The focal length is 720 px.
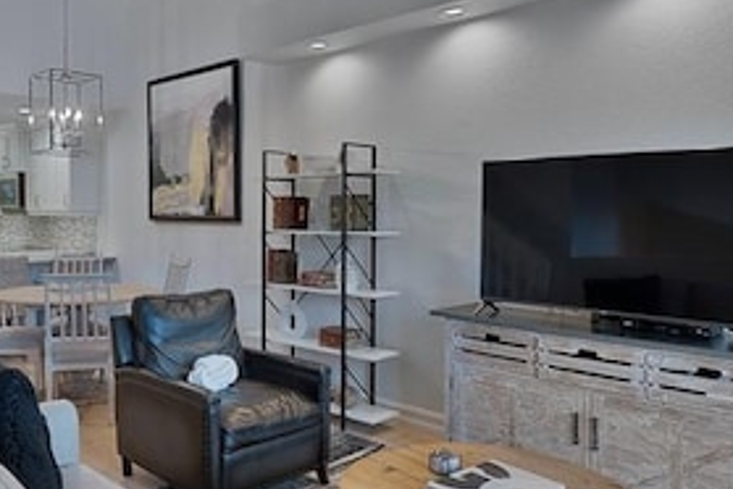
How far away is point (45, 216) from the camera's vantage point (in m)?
7.88

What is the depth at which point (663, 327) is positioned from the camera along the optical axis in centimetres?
333

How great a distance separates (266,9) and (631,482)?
3544 mm

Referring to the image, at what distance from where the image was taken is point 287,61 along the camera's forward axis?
5.21m

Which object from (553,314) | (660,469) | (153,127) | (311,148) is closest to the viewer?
(660,469)

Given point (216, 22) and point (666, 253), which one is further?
point (216, 22)

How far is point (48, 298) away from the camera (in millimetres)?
4573

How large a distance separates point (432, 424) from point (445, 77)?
2.10 metres

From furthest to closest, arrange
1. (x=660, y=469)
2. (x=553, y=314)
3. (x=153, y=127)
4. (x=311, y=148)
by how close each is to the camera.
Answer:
(x=153, y=127)
(x=311, y=148)
(x=553, y=314)
(x=660, y=469)

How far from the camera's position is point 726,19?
3.39 meters

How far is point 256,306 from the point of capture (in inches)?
221

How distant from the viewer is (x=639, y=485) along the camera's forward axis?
312cm

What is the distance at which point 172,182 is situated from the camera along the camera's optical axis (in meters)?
6.21

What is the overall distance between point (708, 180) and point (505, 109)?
4.23ft

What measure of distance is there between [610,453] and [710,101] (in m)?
1.63

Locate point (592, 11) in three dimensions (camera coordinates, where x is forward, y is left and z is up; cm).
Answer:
(379, -112, 118)

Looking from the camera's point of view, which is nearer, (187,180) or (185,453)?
(185,453)

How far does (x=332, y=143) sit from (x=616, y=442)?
2.72 meters

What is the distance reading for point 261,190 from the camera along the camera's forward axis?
5.29m

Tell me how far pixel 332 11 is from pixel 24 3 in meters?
3.12

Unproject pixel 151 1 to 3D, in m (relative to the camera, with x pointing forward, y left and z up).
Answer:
(6.33, 1.98, 2.22)

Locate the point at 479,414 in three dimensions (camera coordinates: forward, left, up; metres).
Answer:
(3.66, -0.53, -0.83)

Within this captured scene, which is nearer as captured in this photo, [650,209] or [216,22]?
[650,209]
